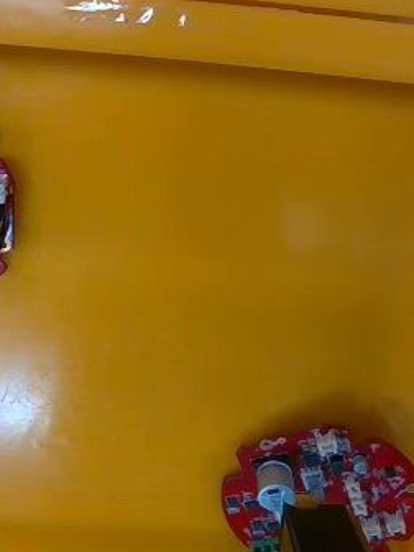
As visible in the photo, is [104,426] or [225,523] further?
[225,523]

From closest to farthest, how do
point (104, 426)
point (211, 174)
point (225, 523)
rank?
1. point (211, 174)
2. point (104, 426)
3. point (225, 523)

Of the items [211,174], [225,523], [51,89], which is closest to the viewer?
[51,89]

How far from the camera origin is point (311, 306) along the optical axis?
277 mm

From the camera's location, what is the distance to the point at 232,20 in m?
0.16

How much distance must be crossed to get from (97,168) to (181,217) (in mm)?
38

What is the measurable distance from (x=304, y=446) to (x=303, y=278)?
0.08 m

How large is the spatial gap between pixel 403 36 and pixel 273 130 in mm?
76

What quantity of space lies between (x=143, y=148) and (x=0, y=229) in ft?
0.20

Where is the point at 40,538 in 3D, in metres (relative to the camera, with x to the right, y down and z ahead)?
(-0.082, 0.128, 0.319)

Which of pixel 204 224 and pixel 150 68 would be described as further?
pixel 204 224

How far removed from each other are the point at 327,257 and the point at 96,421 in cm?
12.4

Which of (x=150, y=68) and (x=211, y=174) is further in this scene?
(x=211, y=174)

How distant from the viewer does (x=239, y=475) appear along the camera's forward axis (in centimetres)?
31.0

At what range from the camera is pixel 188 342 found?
0.28m

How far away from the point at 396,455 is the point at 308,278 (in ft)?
0.30

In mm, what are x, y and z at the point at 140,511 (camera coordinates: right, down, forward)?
(-32, 113, 317)

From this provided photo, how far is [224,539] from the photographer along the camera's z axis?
331mm

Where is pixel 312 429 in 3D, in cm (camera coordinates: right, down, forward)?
(4.6, 6.7, 29.5)

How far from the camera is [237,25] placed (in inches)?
6.45

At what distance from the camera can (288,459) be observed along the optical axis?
30.0cm

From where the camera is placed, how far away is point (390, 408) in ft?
1.00

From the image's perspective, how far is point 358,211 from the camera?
260 millimetres
